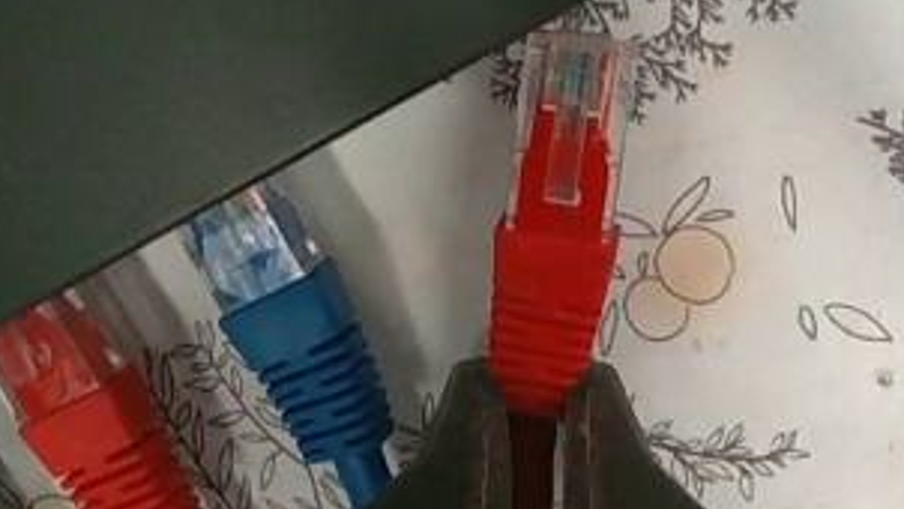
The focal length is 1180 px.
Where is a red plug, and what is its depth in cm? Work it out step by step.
Position in the image: (85, 405)
Edge pixels: (59, 480), (165, 431)
Size in the image = sqrt((165 - 59)^2 + (480 - 431)^2) = 117 px
Actual size ≈ 1.3 cm
Depth = focal length * actual size / size in the image = 1180 * 1.3 / 117 = 13.1 cm
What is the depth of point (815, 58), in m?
0.142
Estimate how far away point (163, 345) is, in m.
0.154
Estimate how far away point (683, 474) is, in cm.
15.5
